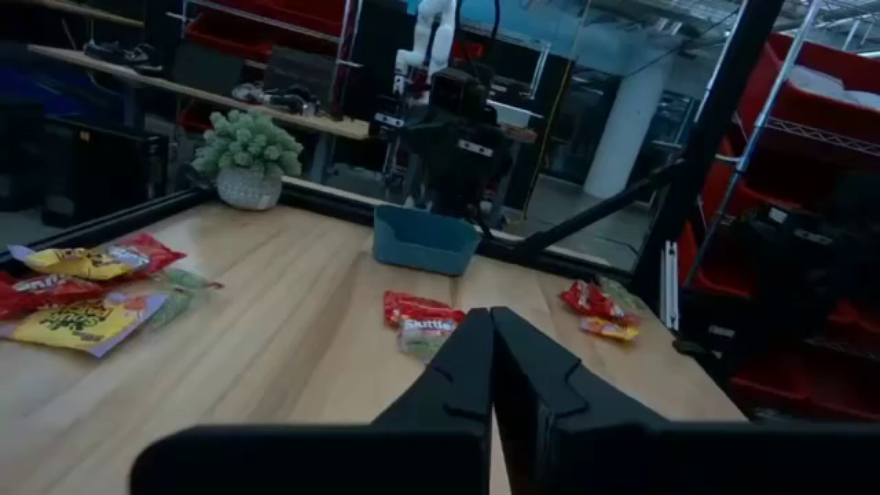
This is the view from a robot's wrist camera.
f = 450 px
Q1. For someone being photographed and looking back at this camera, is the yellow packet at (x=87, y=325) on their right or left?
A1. right

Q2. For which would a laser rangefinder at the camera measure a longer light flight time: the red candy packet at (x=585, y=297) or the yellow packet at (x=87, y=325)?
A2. the red candy packet

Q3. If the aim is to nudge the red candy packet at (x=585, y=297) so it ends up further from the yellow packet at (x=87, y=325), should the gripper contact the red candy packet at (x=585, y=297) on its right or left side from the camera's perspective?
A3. left

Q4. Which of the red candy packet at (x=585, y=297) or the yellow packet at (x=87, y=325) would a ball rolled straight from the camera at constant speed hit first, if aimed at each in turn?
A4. the yellow packet

